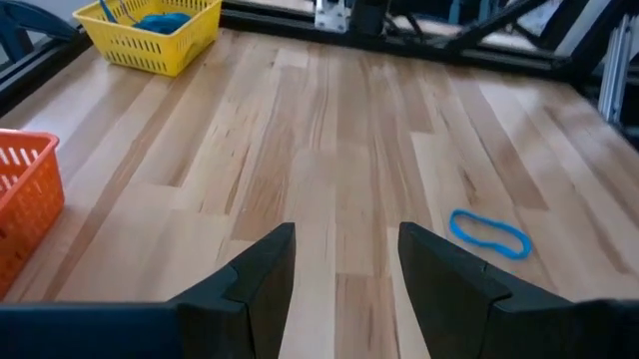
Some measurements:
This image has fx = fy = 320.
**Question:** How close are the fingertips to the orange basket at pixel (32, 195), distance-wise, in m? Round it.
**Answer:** 0.22 metres

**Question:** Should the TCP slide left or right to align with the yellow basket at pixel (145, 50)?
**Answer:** Left

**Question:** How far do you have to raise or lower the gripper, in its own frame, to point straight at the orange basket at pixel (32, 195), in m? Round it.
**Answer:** Down by 0.02 metres

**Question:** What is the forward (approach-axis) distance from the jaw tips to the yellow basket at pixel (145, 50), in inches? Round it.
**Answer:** 11 inches

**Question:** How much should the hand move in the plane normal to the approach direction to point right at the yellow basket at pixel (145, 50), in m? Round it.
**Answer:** Left by 0.21 metres, then up by 0.07 metres

